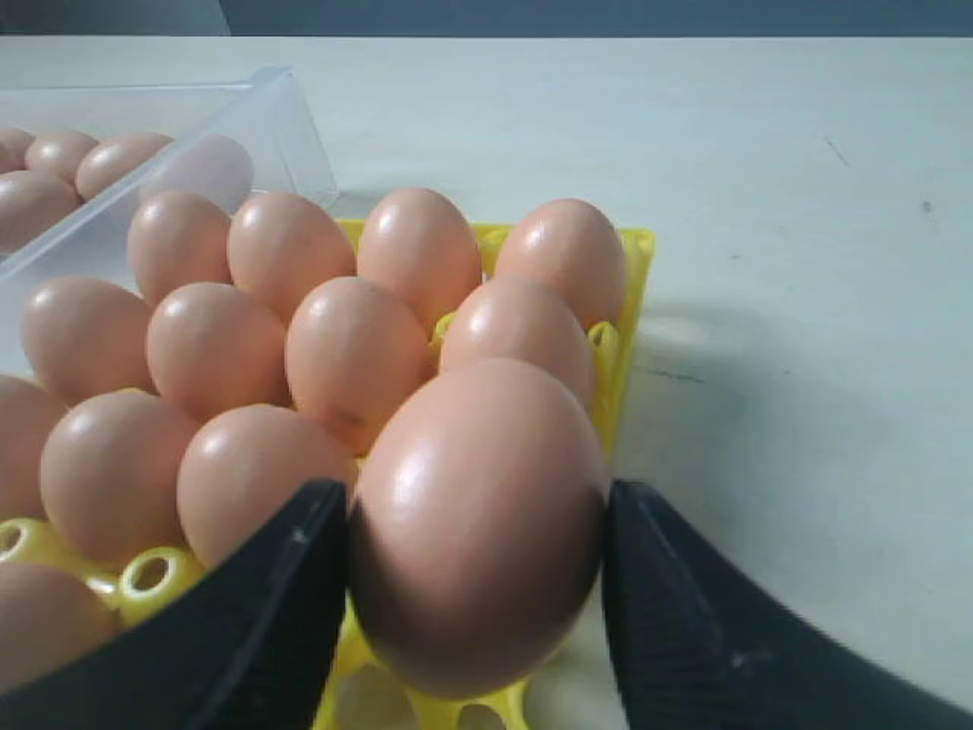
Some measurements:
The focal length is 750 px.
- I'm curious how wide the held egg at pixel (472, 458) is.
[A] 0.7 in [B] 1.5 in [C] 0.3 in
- [B]
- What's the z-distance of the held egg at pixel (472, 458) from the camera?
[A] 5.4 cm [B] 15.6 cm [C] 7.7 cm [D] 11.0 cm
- [D]
